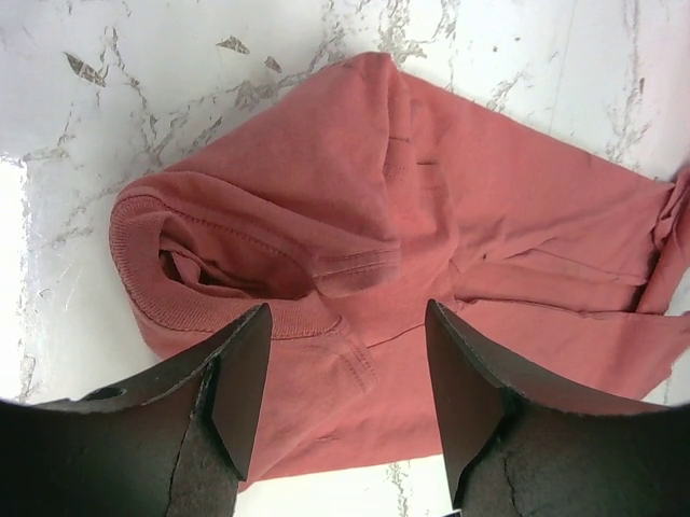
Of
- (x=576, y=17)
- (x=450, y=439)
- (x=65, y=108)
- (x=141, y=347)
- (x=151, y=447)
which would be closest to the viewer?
(x=151, y=447)

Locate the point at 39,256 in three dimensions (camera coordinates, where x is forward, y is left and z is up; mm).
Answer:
(176, 131, 1)

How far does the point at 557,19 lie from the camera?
30.1 cm

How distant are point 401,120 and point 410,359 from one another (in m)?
0.152

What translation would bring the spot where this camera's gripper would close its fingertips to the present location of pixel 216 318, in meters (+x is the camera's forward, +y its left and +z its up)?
(0.017, 0.051, -0.004)

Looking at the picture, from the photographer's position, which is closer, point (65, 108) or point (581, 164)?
point (65, 108)

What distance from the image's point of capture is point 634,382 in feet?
1.458

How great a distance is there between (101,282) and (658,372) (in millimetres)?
533

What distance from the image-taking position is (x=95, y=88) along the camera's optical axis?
0.174 metres

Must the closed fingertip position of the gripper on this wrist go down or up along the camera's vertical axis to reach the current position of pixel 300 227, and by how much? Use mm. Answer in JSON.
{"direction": "up", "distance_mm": 33}

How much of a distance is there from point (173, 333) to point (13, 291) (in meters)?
0.075

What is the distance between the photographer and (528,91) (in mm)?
300

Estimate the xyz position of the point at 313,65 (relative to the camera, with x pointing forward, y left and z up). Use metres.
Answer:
(0.218, 0.020, 0.101)

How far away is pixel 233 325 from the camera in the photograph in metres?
0.119

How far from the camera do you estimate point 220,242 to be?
7.26 inches

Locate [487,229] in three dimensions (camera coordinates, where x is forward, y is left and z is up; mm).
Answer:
(290, -94, 21)

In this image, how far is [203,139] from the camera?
199 mm

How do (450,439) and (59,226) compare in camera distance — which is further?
(59,226)

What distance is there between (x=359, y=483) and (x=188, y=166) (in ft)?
0.781

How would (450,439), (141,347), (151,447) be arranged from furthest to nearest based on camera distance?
(141,347) > (450,439) > (151,447)

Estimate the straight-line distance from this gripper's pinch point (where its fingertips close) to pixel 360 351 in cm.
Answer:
6.1

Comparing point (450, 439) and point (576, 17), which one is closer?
point (450, 439)

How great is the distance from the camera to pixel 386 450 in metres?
0.291

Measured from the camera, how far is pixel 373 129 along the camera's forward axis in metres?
0.199

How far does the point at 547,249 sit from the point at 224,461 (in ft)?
0.986

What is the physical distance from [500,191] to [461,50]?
0.314ft

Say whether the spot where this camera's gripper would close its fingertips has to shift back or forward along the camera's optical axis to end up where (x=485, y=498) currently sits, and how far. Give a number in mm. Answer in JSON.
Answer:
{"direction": "back", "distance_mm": 66}
